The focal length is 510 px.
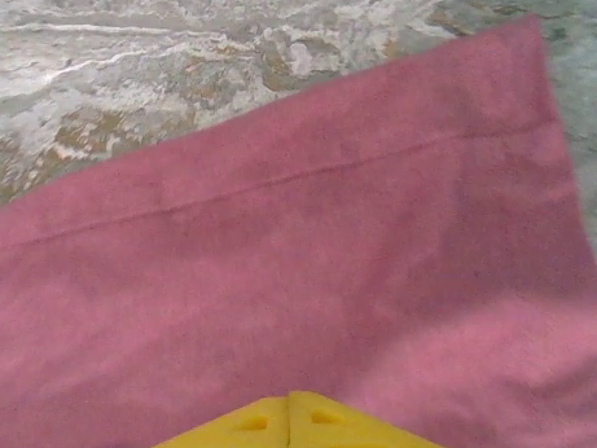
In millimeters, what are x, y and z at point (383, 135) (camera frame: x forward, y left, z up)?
(158, -26, 27)

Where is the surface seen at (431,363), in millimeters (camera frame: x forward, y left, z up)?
(150, -39, -41)

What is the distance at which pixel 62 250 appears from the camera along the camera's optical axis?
168mm

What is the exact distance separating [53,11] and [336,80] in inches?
4.09

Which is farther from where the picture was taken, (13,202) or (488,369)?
(13,202)

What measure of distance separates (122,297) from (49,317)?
0.088 ft

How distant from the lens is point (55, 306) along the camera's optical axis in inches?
6.54

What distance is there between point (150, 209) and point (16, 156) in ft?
0.177

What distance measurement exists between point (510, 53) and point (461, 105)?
21 mm

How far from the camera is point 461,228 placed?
0.500 feet

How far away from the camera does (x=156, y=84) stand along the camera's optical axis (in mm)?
168

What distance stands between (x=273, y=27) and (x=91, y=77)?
65mm

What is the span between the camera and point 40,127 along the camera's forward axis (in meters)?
0.172

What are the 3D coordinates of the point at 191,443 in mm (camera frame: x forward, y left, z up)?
(72, 16, -32)

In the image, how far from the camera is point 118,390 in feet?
0.528

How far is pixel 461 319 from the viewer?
15.0 centimetres

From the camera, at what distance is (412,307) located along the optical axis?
152 mm

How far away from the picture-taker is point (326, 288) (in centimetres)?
15.6

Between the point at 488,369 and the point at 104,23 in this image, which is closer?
the point at 488,369
